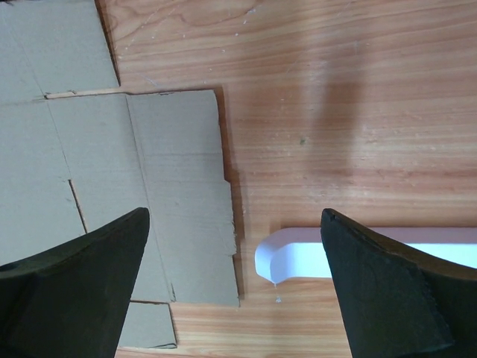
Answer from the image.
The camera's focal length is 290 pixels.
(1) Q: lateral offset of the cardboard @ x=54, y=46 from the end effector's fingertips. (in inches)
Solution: 4.4 in to the left.
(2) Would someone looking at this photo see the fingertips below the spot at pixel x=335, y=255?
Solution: No.
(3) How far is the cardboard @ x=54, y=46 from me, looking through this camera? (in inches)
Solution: 7.3 in.
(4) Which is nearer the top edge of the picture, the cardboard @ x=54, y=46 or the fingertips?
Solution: The cardboard @ x=54, y=46.
